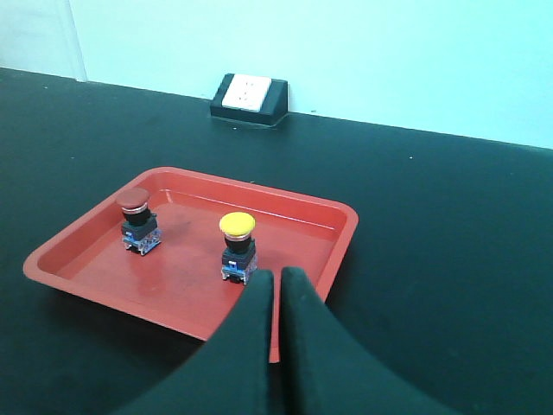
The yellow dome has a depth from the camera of 45 cm.
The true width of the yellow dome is 4 cm.
